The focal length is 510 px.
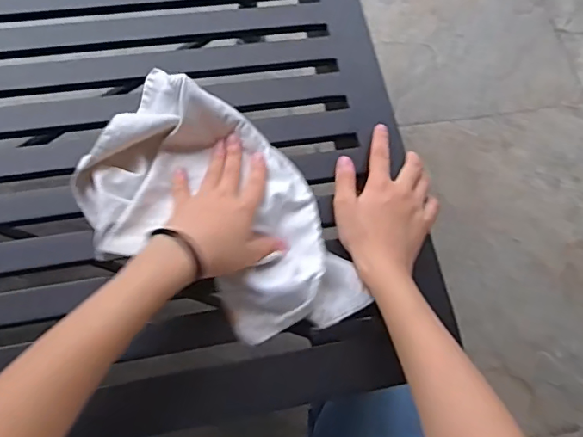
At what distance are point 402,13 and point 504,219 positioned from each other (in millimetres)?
467

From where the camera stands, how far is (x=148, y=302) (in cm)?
38.0

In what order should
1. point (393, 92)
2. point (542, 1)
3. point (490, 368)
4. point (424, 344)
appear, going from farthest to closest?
point (542, 1) > point (393, 92) > point (490, 368) > point (424, 344)

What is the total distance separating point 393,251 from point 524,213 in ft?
2.044

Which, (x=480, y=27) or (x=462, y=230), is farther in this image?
(x=480, y=27)

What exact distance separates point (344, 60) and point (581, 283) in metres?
0.671

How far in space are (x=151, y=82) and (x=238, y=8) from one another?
0.177 m

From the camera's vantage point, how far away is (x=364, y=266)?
1.568ft

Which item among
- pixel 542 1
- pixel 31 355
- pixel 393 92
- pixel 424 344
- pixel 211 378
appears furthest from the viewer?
pixel 542 1

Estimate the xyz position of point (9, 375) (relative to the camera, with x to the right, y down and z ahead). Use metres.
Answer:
(-0.197, 0.110, 0.342)

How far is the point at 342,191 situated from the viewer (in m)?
0.505

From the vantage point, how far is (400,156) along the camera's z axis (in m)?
0.540

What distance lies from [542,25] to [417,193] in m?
0.818

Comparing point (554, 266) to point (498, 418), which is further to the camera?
point (554, 266)

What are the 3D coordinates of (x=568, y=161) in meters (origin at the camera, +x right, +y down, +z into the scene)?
(0.544, -0.113, 1.037)

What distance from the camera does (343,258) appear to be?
19.23 inches

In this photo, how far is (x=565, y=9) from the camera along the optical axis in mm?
1130

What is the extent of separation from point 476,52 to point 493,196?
1.029 ft

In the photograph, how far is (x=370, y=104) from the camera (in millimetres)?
564

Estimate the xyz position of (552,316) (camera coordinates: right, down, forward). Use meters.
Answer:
(0.470, 0.177, 0.951)

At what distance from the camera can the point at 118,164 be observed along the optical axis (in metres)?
0.484

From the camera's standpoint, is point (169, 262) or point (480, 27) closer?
point (169, 262)

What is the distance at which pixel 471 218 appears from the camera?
0.970m
